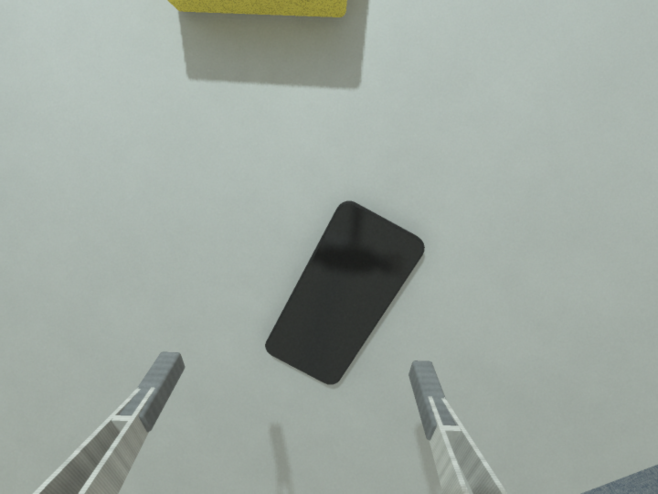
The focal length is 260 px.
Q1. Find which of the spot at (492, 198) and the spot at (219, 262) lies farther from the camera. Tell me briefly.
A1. The spot at (219, 262) is more distant.

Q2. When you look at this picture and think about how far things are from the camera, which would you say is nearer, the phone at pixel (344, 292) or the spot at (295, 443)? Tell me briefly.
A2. Pretty sure it's the phone at pixel (344, 292).

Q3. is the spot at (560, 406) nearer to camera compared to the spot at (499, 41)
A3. No

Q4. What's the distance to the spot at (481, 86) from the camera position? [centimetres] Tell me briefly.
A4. Approximately 16.3cm.

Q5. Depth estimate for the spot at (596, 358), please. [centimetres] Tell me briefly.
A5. Its depth is about 19.7cm.

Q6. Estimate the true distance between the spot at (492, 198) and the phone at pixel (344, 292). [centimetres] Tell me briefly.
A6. It comes to 12.0cm.

